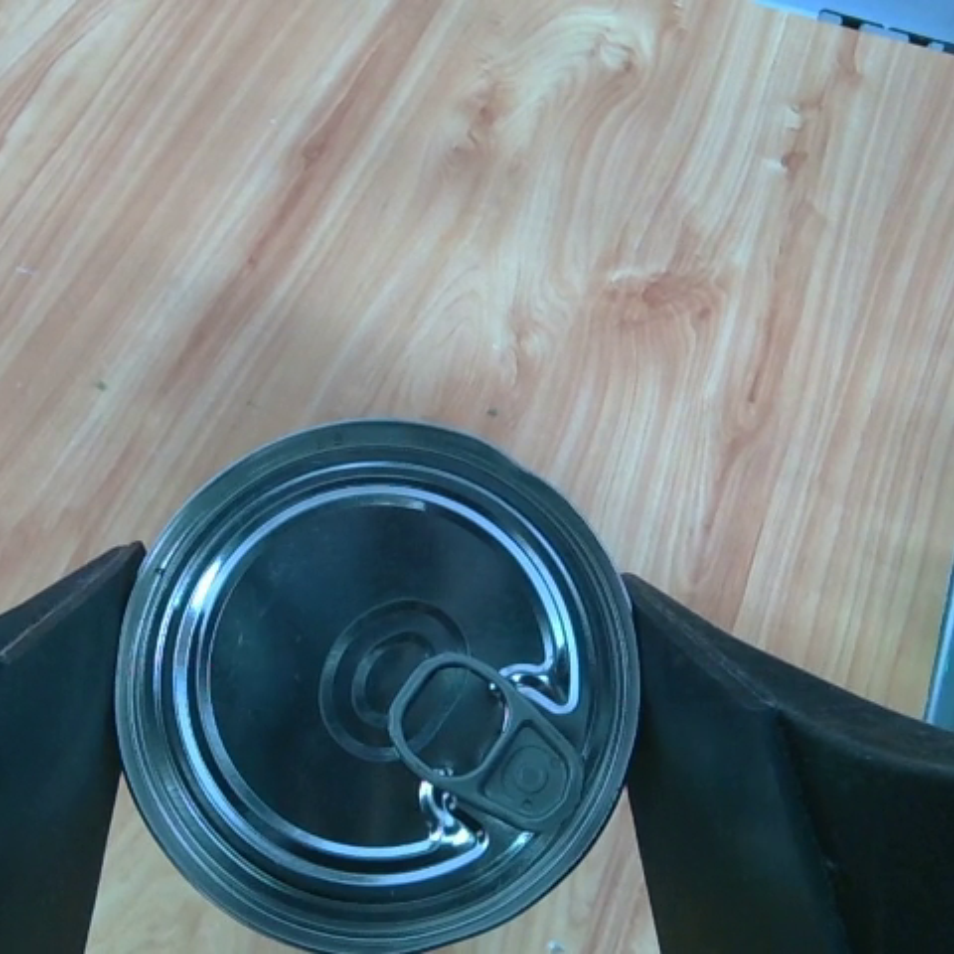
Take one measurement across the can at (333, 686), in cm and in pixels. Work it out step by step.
True size ≈ 7.5 cm
Opposite edges: (118, 686), (636, 686)
Size in the image = 636 - 118 = 518 px
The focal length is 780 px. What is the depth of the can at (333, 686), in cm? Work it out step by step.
Distance from the camera = focal length · true size / size in the image = 780 · 7.5 / 518 = 11.3 cm
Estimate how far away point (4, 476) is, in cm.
25.9
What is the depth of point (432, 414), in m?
0.26
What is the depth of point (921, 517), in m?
0.24
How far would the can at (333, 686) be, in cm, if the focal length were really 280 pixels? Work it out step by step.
Distance from the camera = focal length · true size / size in the image = 280 · 7.5 / 518 = 4.1 cm
